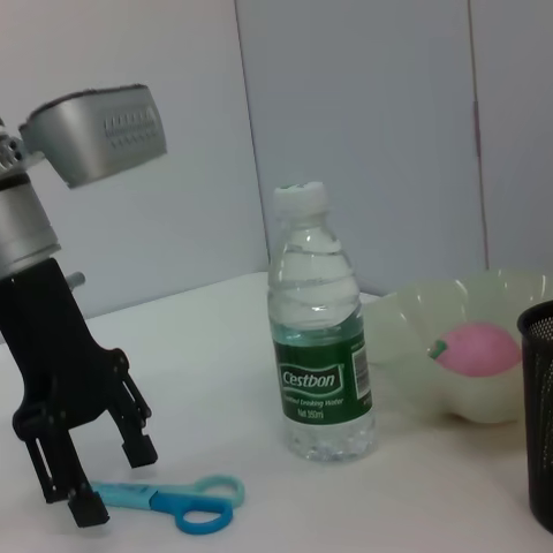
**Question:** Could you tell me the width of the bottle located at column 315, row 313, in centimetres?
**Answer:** About 5.7 cm across.

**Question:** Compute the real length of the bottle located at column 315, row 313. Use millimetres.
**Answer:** I'd guess 176 mm.

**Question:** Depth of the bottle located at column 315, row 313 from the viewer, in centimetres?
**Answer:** About 42.6 cm.

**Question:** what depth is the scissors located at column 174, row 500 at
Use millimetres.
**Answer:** It's about 424 mm away.

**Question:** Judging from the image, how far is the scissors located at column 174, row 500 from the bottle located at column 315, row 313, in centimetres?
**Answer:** Approximately 14.2 cm.

